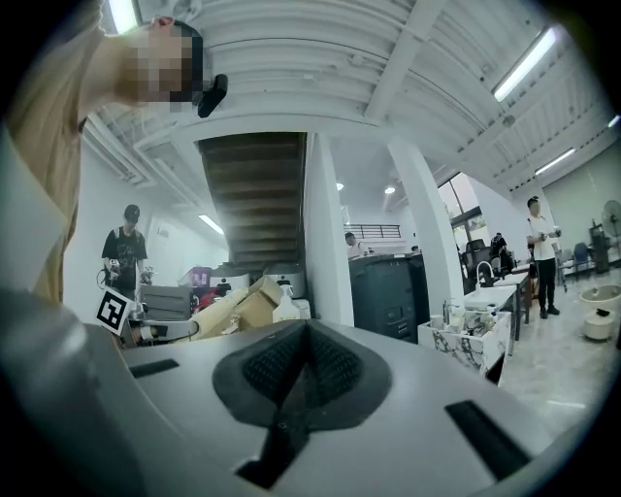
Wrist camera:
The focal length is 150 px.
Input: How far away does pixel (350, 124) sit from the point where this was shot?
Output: 126.7 centimeters
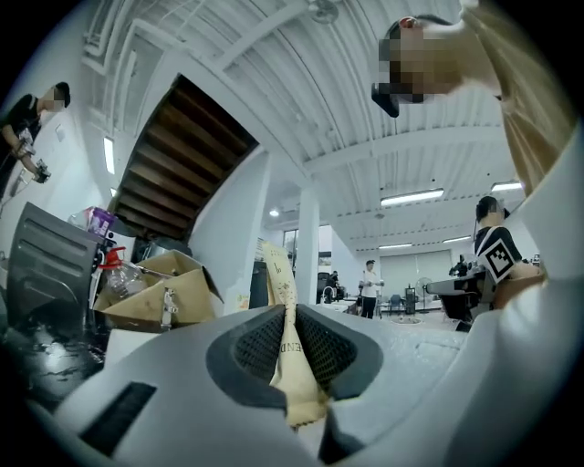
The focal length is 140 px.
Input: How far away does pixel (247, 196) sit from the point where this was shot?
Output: 154.4 centimeters
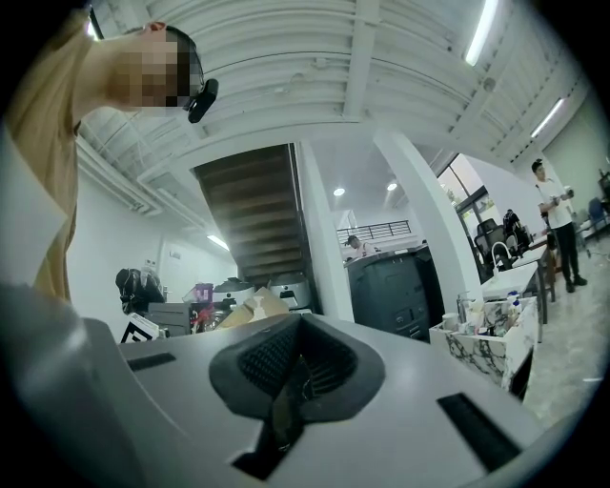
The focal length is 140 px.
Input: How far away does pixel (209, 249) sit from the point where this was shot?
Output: 372.9 centimeters
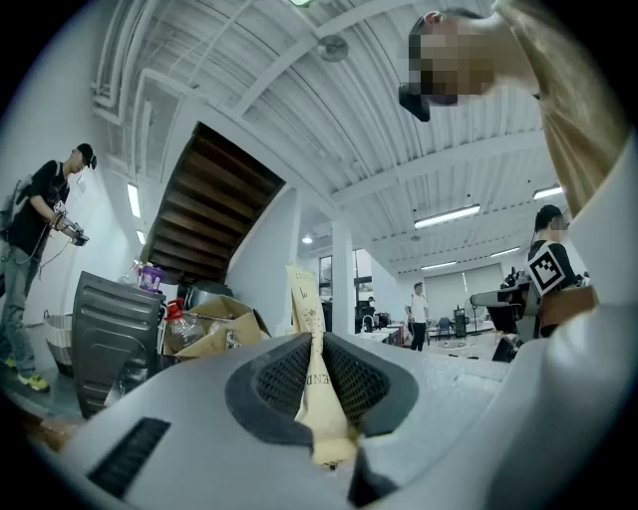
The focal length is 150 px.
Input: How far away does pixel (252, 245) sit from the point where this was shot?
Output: 228.5 centimeters
